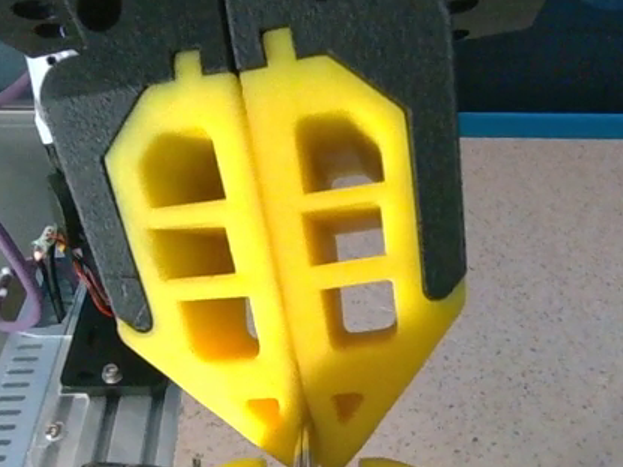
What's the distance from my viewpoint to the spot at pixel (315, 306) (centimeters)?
8.1 cm

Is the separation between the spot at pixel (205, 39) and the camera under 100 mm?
Yes

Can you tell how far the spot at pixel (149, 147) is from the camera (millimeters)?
77 mm

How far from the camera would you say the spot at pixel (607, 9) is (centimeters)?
67.4 cm

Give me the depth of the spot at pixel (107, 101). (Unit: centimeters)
7.6 cm

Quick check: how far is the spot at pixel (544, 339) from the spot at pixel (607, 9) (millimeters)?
434 mm

